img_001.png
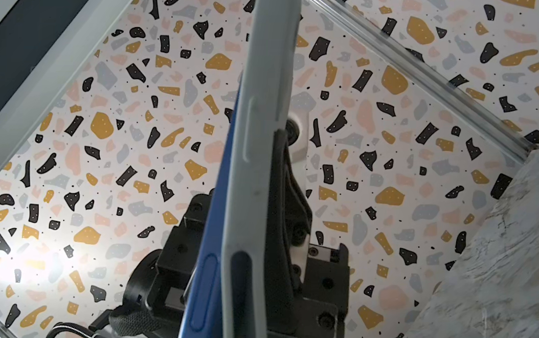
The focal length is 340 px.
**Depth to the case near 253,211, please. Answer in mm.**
86

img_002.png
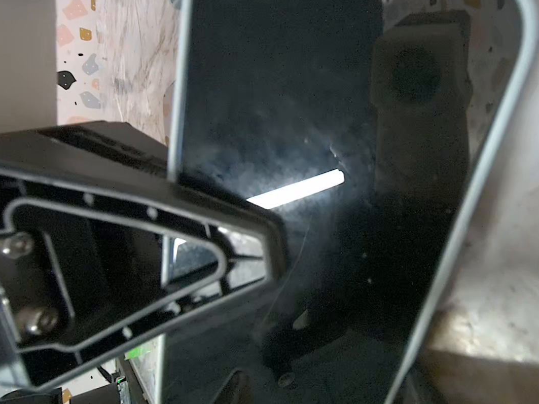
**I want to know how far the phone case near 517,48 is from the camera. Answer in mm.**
57

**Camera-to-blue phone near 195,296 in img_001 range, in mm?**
85

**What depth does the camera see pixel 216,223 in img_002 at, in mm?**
84

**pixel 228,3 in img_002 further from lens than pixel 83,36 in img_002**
no

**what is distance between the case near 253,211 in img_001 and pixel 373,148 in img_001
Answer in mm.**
775

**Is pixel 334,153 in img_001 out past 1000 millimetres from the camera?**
no

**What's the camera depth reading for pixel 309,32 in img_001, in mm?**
860

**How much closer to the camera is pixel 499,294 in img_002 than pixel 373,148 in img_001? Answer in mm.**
751

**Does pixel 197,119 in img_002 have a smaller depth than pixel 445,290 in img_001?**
yes

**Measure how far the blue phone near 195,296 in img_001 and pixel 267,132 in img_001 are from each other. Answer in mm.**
45

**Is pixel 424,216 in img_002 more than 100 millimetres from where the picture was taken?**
no

